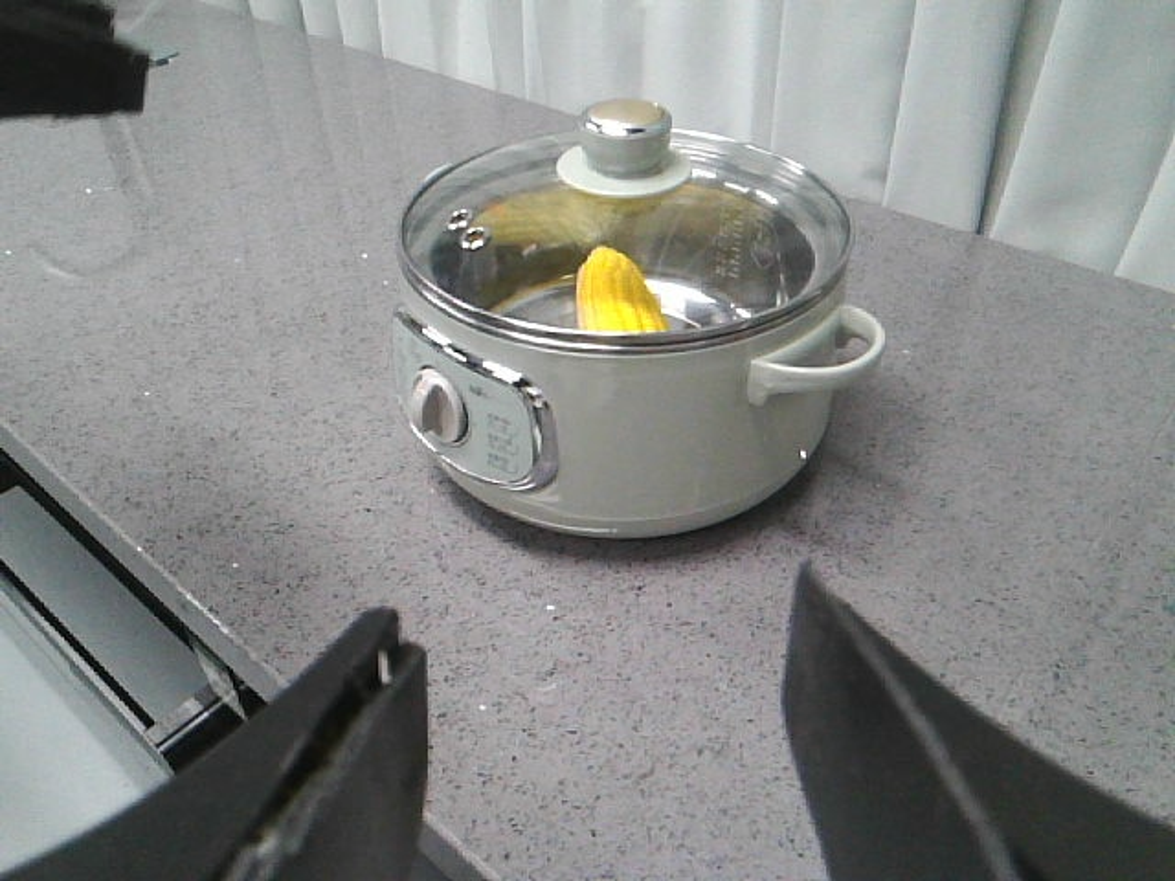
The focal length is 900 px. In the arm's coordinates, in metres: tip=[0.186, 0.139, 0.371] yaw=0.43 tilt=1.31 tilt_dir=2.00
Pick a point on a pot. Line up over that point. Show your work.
Pot: pixel (590, 432)
Where the gripper would land: below the image
Offset right in the image ≈ -0.004 m
Offset up in the image ≈ 0.257 m
Image right, in the arm's axes = (cos(yaw), sin(yaw)) = (cos(0.43), sin(0.43)) = (0.909, 0.417)
Image up, in the arm's axes = (-sin(yaw), cos(yaw)) = (-0.417, 0.909)
Move = offset right × image right + offset up × image up = -0.004 × (0.909, 0.417) + 0.257 × (-0.417, 0.909) = (-0.111, 0.232) m
Goal = tip + move = (0.186, 0.139) + (-0.111, 0.232) = (0.075, 0.371) m
Length of the move = √((-0.111)² + 0.232²) = 0.257 m
Lined up before the move (within 0.02 m)? 0.257 ≥ 0.02, so no
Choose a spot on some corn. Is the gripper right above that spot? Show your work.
Corn: pixel (614, 298)
Where the gripper would land: below the image
Offset right in the image ≈ 0.009 m
Offset up in the image ≈ 0.375 m
Image right, in the arm's axes = (cos(yaw), sin(yaw)) = (cos(0.43), sin(0.43)) = (0.909, 0.417)
Image up, in the arm's axes = (-sin(yaw), cos(yaw)) = (-0.417, 0.909)
Move = offset right × image right + offset up × image up = 0.009 × (0.909, 0.417) + 0.375 × (-0.417, 0.909) = (-0.148, 0.345) m
Goal = tip + move = (0.186, 0.139) + (-0.148, 0.345) = (0.038, 0.484) m
Length of the move = √((-0.148)² + 0.345²) = 0.375 m
Lined up (within 0.02 m)? 0.375 ≥ 0.02, so no
